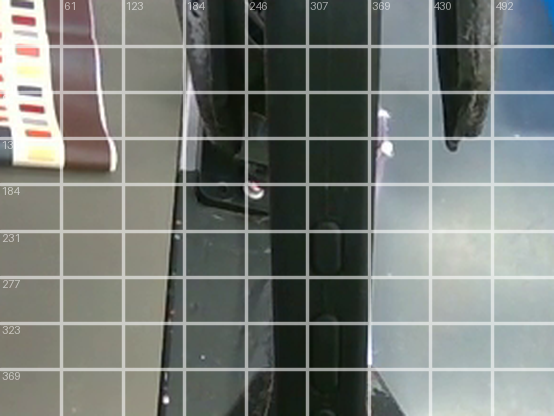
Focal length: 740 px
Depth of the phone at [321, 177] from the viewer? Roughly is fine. 9 cm
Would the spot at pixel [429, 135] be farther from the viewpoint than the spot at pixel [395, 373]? Yes
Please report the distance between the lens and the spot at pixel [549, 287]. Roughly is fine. 55 cm
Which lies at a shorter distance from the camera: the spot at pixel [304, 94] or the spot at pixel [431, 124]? The spot at pixel [304, 94]
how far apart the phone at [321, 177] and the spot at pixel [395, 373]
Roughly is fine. 39 cm
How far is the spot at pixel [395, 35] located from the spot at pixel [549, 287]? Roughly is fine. 25 cm
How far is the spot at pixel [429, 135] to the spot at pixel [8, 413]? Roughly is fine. 37 cm
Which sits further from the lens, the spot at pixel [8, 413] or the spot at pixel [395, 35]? The spot at pixel [395, 35]
